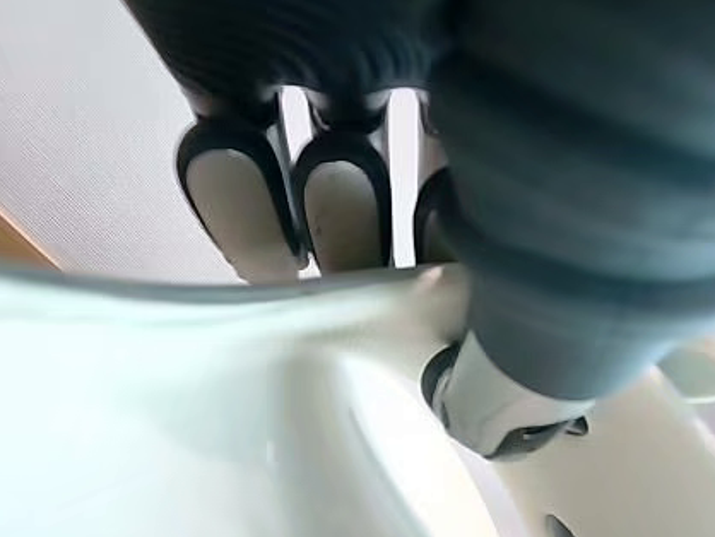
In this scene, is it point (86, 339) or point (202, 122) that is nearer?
point (202, 122)

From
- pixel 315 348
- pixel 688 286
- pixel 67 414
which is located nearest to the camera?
pixel 688 286

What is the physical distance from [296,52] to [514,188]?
0.03 meters

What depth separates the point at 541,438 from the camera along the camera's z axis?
8.9cm

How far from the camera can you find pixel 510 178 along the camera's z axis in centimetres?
6.2

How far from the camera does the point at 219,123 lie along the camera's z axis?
8.9 centimetres

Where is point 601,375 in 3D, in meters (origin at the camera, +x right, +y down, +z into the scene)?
(0.034, 0.015, 0.068)

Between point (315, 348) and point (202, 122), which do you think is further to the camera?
point (315, 348)

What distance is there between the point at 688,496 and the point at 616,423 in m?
0.02

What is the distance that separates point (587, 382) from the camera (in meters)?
0.07

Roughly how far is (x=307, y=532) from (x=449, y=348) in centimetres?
10.0

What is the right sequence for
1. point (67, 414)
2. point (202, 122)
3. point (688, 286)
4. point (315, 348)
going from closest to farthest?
point (688, 286), point (202, 122), point (315, 348), point (67, 414)

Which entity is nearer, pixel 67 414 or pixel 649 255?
pixel 649 255

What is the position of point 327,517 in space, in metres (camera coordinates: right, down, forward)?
(-0.010, 0.080, 0.157)

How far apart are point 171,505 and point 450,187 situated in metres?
0.14

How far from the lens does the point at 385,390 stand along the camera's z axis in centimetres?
12.1

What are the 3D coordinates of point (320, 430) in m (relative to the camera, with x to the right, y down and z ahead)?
(-0.010, 0.043, 0.132)

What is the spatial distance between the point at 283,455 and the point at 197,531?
4.2 cm

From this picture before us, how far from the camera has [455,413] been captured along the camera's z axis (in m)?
0.10

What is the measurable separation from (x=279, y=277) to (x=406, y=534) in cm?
11.4

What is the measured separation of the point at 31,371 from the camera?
0.14 meters

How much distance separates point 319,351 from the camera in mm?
112

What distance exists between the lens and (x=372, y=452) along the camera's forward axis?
13.7 centimetres
